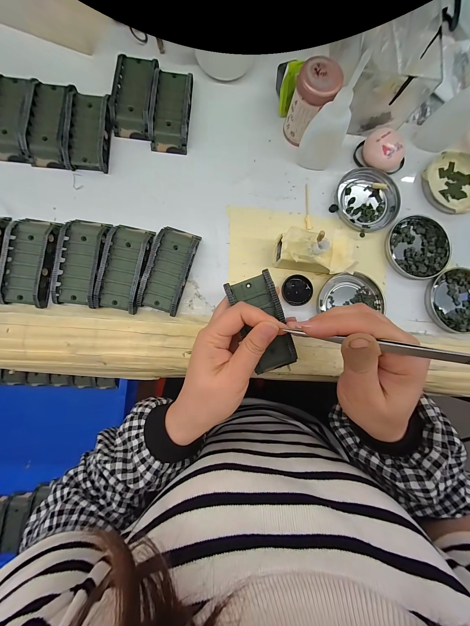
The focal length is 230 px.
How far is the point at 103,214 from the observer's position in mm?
272

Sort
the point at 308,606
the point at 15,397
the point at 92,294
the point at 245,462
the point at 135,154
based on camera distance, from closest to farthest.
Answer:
1. the point at 308,606
2. the point at 245,462
3. the point at 92,294
4. the point at 135,154
5. the point at 15,397

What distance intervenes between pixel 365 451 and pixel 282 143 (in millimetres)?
353

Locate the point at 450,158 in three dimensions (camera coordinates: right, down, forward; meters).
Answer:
(0.283, -0.203, 0.301)

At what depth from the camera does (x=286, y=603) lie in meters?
0.132

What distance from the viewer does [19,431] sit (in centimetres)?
46.3

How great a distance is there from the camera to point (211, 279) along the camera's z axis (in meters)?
0.271

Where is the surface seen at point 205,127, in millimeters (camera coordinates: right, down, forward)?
(-37, -231, 286)

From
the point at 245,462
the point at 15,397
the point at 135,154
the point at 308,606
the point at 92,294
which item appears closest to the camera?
the point at 308,606

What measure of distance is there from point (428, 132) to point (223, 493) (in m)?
0.464

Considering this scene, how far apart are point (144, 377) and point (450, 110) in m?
0.471

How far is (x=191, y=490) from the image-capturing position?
0.178 meters

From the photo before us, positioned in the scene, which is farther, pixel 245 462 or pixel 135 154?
pixel 135 154

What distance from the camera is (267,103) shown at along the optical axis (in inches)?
11.40

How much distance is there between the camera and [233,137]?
288mm

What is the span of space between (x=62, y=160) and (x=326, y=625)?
44.8 centimetres

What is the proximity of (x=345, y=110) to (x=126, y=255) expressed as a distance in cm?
26.9

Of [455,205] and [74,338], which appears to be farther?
[455,205]

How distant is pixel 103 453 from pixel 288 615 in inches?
7.48

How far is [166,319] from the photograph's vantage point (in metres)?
0.263

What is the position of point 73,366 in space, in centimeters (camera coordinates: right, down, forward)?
(-18.2, 6.0, 25.8)

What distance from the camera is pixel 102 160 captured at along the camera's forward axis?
263 millimetres

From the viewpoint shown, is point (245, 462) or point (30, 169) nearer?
point (245, 462)
